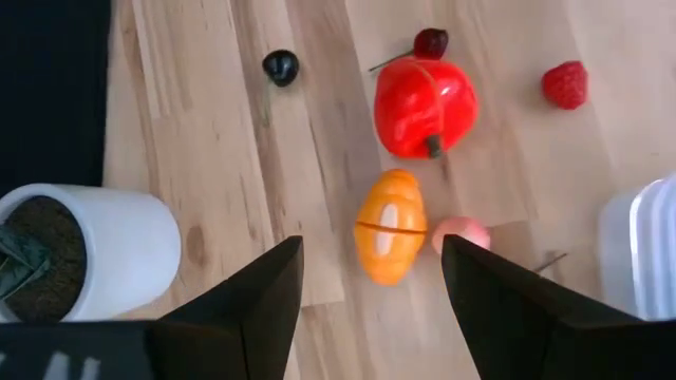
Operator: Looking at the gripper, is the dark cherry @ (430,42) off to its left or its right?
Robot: right
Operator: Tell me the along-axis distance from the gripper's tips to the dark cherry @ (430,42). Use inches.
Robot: ~5.3 in
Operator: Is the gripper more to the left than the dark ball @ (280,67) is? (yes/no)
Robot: no
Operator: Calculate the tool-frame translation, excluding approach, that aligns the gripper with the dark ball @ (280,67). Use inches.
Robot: 2.2 in left, then 2.1 in up
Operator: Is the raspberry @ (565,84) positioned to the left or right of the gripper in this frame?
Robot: right
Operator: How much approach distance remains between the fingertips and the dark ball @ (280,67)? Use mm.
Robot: ~154 mm
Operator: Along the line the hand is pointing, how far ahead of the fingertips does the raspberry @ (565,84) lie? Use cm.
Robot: ~10.8 cm
